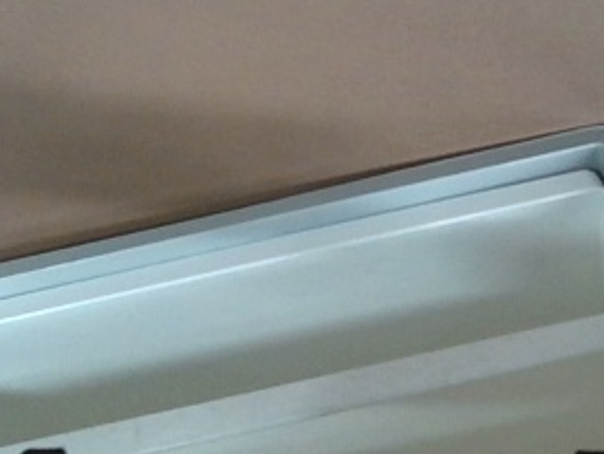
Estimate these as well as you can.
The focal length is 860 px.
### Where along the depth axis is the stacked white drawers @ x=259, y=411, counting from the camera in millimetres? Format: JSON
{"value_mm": 217}

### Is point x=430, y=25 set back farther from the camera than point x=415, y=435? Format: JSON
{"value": true}

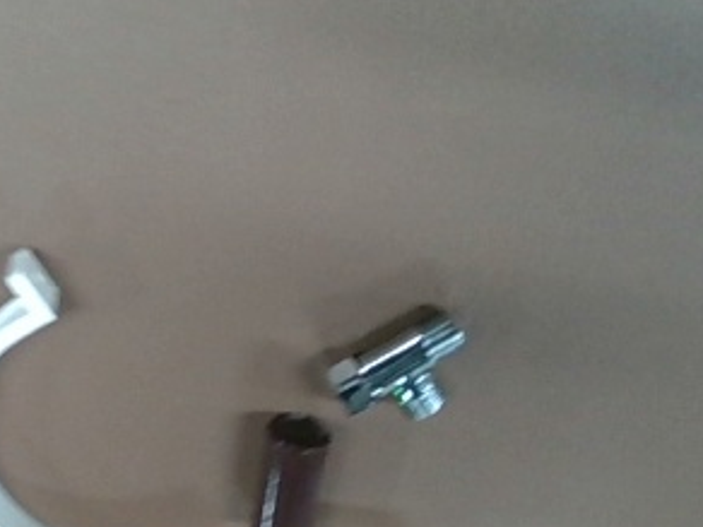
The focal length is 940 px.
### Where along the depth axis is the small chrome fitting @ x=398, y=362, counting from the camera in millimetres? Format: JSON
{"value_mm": 407}

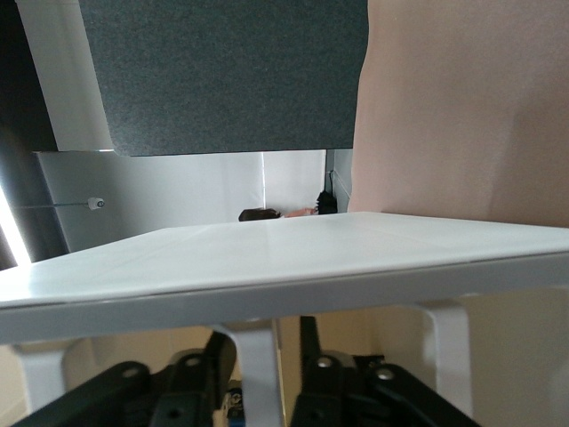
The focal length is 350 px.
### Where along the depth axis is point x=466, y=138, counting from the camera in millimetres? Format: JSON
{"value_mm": 260}

